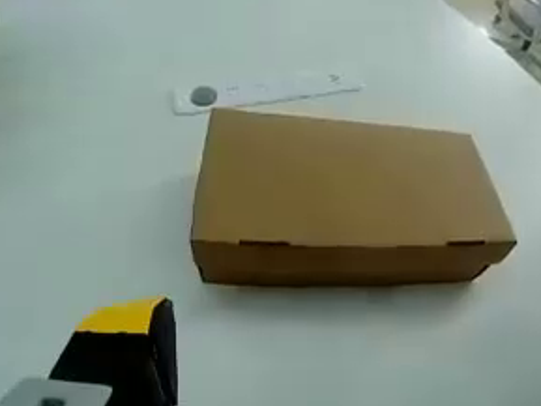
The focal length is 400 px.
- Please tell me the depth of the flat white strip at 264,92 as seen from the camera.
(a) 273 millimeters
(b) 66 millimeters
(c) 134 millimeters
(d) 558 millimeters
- d
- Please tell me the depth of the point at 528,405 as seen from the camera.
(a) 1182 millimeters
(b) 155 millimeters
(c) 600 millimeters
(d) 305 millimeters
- d
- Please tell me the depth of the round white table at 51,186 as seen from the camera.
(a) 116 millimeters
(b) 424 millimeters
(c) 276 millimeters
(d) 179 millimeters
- b
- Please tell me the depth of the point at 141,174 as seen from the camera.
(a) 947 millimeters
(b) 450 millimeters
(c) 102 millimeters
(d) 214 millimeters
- b
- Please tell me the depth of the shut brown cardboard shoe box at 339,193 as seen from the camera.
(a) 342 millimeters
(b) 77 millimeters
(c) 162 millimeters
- a
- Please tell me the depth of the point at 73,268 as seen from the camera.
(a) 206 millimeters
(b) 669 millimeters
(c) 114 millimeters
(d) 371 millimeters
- d
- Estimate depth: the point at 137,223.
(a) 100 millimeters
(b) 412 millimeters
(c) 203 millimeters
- b
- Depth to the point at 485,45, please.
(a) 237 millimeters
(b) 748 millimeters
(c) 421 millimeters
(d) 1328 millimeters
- b
